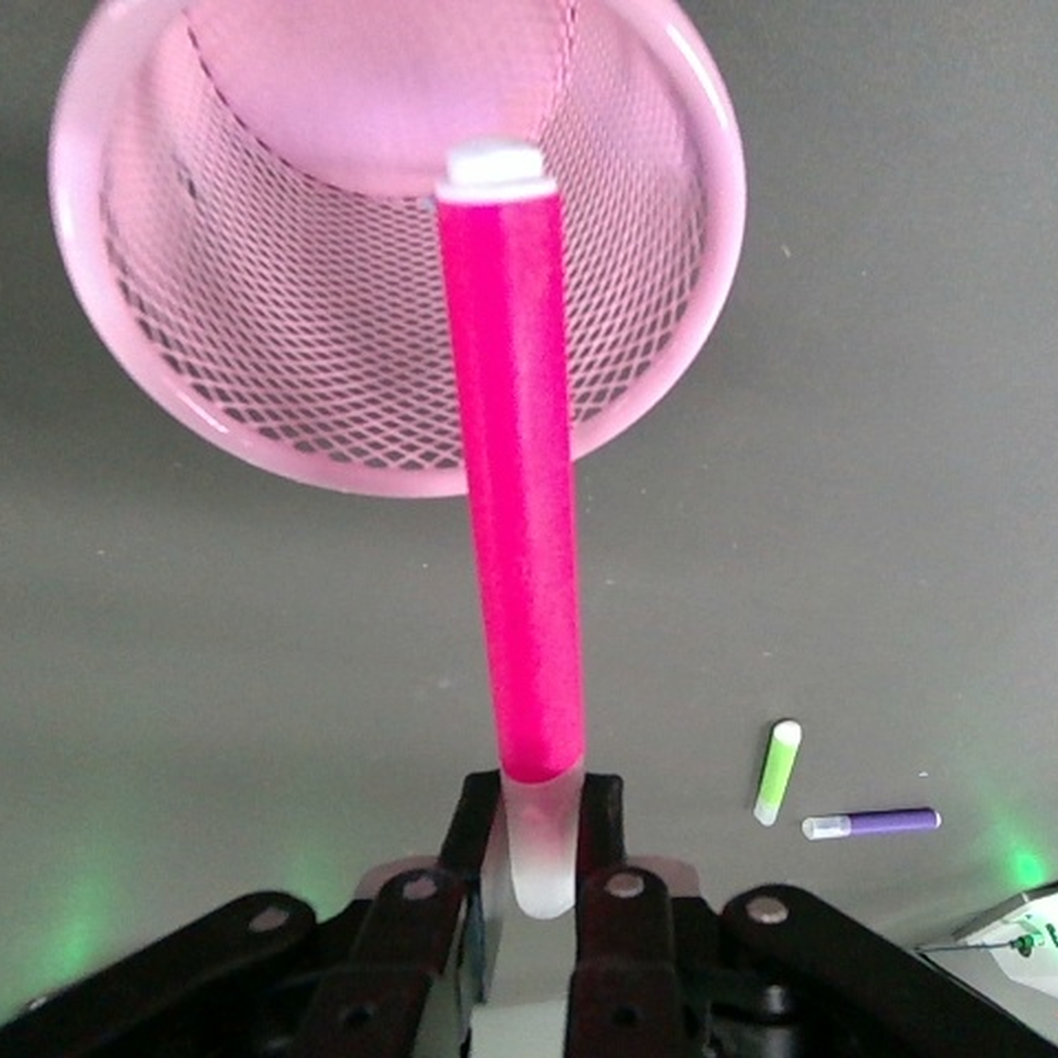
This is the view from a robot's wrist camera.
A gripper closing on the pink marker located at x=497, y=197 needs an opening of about 14 millimeters.
